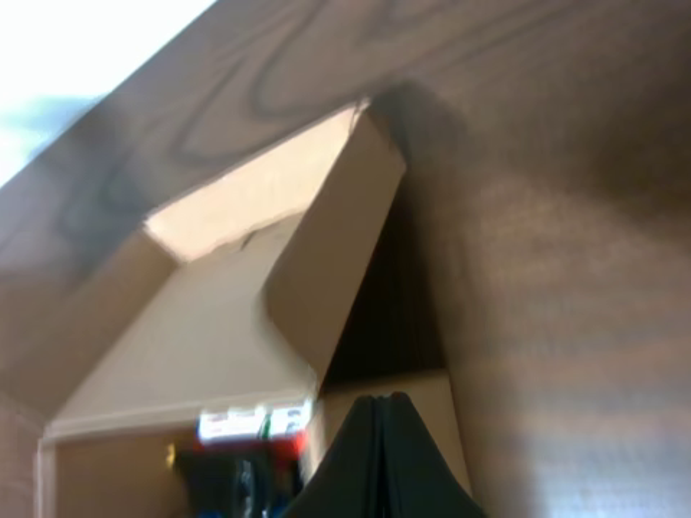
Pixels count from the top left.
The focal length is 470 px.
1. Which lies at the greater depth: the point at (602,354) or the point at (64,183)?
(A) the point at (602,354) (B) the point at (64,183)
(B)
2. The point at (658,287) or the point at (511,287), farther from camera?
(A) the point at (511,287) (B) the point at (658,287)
(A)
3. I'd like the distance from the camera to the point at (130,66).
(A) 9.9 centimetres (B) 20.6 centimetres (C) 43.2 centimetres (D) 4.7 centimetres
(C)
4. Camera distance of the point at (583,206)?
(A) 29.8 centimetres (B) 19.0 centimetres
(B)
